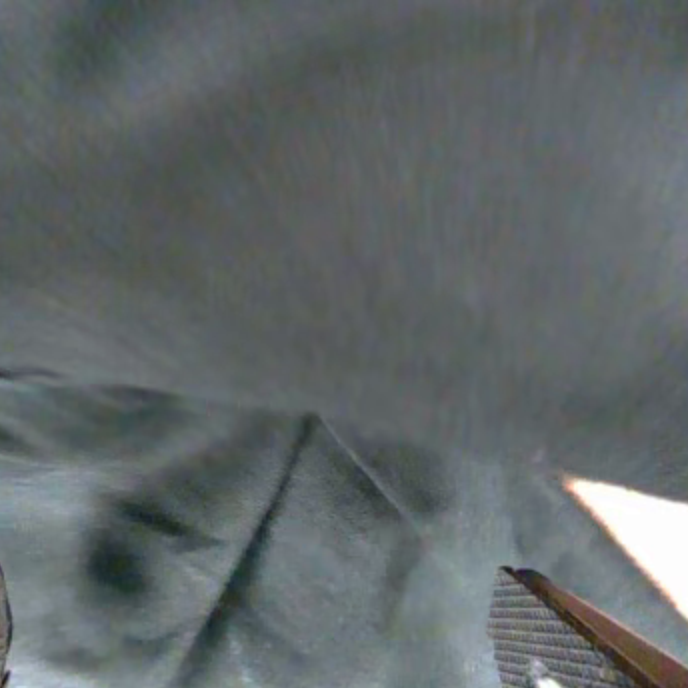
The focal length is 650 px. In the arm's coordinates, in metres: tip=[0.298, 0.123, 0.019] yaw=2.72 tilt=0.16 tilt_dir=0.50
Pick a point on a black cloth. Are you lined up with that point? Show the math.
Black cloth: pixel (161, 299)
Going straight down, the gripper lands at: (281, 447)
Offset right in the image ≈ -0.020 m
Offset up in the image ≈ 0.030 m
Image right, in the arm's axes = (cos(yaw), sin(yaw)) = (cos(2.72), sin(2.72)) = (-0.912, 0.409)
Image up, in the arm's axes = (-sin(yaw), cos(yaw)) = (-0.409, -0.912)
Move = offset right × image right + offset up × image up = -0.020 × (-0.912, 0.409) + 0.030 × (-0.409, -0.912) = (0.006, -0.036) m
Goal = tip + move = (0.298, 0.123) + (0.006, -0.036) = (0.304, 0.087) m
Distance to move = √(0.006² + (-0.036)²) = 0.036 m
Lined up (within 0.02 m)? 0.036 ≥ 0.02, so no
